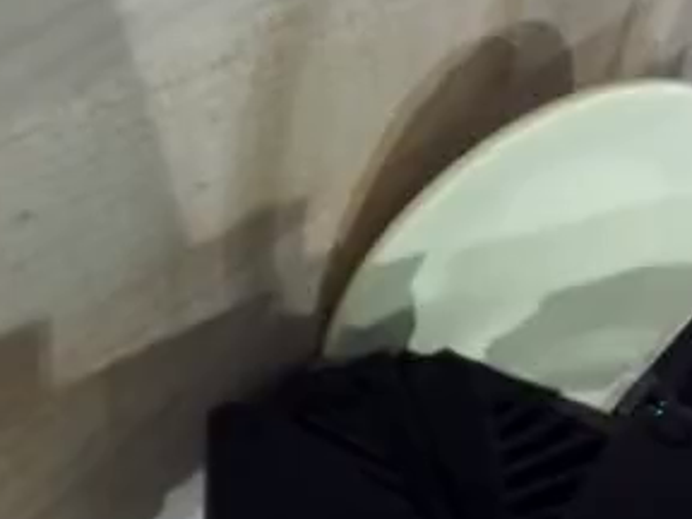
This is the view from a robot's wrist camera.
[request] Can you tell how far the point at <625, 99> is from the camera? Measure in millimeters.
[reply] Its depth is about 189 millimeters.
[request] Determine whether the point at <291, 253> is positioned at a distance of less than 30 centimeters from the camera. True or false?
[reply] true
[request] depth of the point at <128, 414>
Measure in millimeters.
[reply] The camera is 149 millimeters from the point at <128, 414>.
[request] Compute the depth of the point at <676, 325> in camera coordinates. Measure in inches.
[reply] The depth is 9.1 inches.
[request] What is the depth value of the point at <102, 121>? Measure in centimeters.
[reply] Looks like 11.5 centimeters.
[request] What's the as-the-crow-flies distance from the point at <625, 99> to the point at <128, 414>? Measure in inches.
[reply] ~4.6 inches
